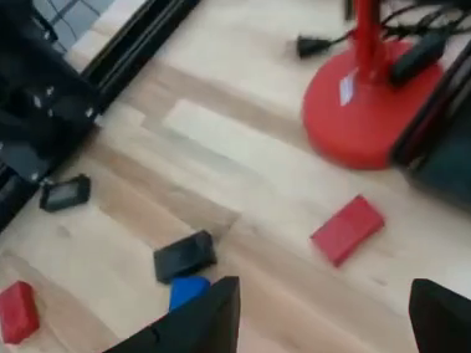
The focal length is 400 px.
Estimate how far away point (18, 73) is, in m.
0.289
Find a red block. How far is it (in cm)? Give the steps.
Location: (347, 230)
Edges: (322, 253), (374, 206)
Size in the image = √((374 - 322)² + (253 - 206)²) = 70 px
Physical size ≈ 6.2 cm
Distance = focal length · physical size / size in the image = 400 · 6.2 / 70 = 35.4 cm
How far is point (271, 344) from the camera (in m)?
0.352
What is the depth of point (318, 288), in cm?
36.0
